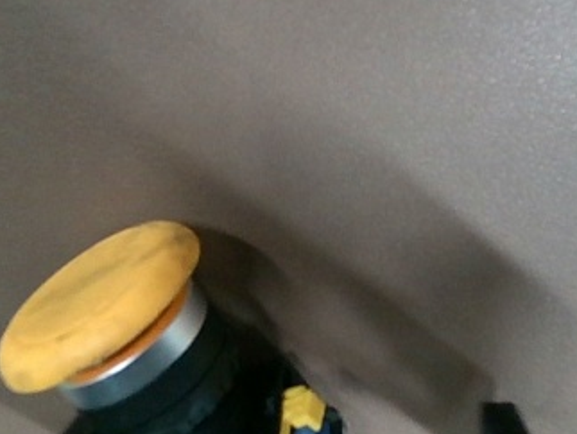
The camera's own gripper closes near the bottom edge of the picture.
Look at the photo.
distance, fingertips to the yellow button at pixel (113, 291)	0.07 m
